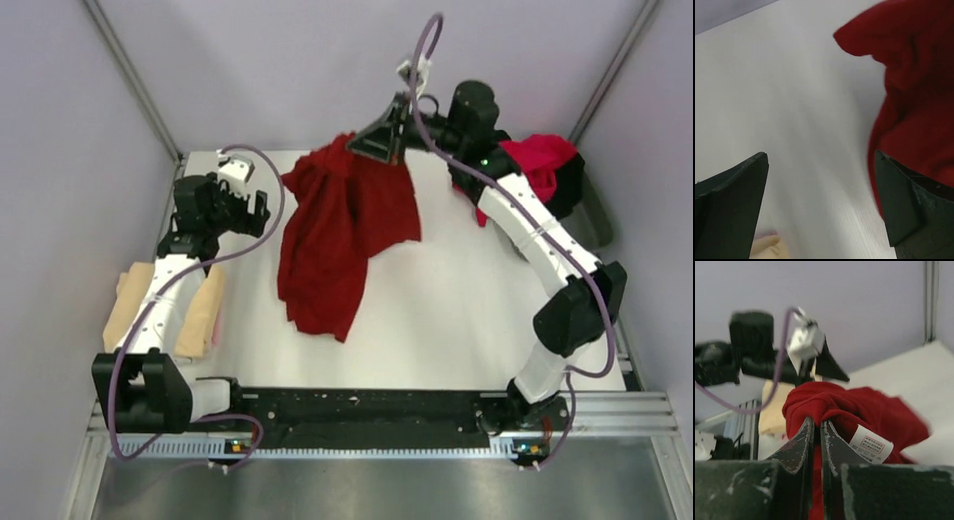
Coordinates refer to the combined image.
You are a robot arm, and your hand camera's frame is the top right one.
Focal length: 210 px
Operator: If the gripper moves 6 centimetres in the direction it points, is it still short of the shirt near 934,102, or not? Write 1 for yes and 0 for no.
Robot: 1
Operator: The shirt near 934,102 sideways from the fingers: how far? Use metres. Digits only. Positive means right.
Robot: +0.165
